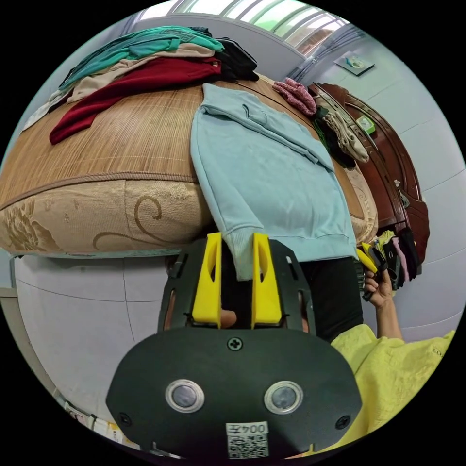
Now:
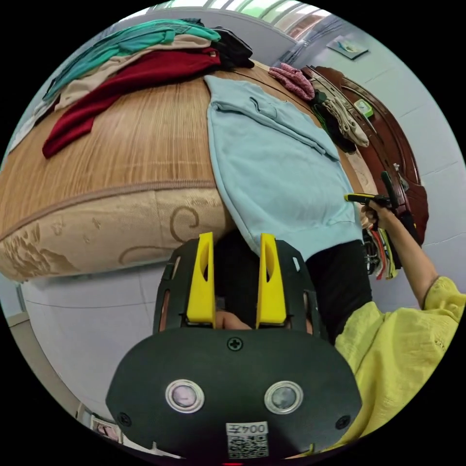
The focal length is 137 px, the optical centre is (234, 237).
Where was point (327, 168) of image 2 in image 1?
[318, 177]
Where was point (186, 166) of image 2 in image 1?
[158, 161]
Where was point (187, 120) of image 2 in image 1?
[172, 121]
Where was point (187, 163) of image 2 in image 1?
[160, 158]
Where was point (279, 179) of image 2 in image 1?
[256, 180]
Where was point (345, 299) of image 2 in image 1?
[329, 317]
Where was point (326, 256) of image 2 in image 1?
[312, 268]
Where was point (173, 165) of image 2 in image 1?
[146, 159]
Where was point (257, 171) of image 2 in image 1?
[231, 169]
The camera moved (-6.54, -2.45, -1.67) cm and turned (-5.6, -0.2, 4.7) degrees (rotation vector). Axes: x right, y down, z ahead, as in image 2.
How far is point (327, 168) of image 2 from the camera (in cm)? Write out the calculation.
Same point in image 1: (318, 177)
Lens distortion: too large to triangulate
Depth ≈ 44.6 cm
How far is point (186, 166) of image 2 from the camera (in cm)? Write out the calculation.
Same point in image 1: (158, 161)
Lens distortion: too large to triangulate
Depth ≈ 20.2 cm
